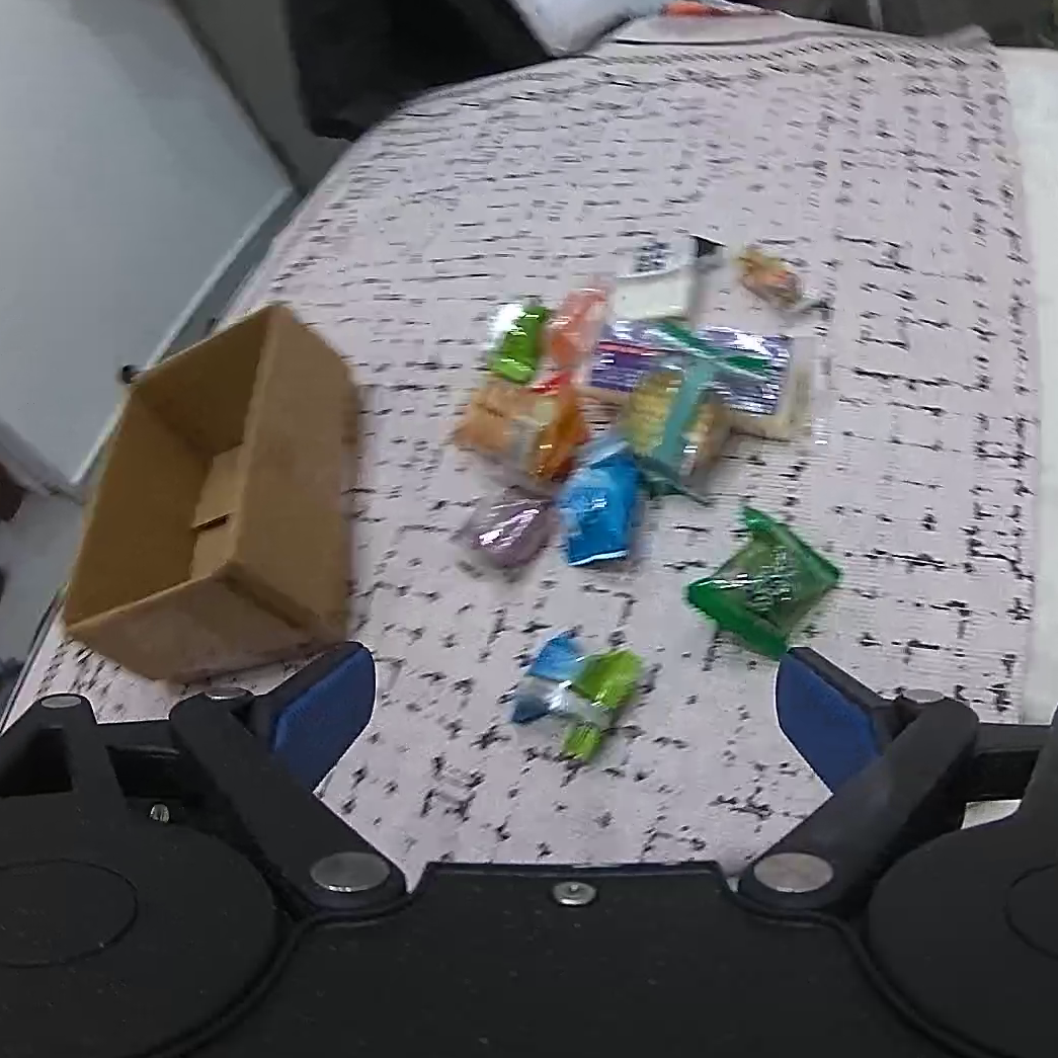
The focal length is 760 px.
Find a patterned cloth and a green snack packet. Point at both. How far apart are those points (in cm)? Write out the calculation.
Patterned cloth: pixel (858, 154), depth ≈ 45.6 cm
Green snack packet: pixel (774, 579), depth ≈ 29.2 cm
Gap across the image ≈ 28.2 cm
Depth gap = 45.6 - 29.2 = 16.4 cm
Distance = √(gap across the image² + depth gap²) = √(28.2² + 16.4²) = 32.6 cm
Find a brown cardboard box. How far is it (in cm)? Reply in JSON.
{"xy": [256, 423], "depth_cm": 37.9}
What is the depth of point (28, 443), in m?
1.236
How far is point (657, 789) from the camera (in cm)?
29.1
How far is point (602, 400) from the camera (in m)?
0.396
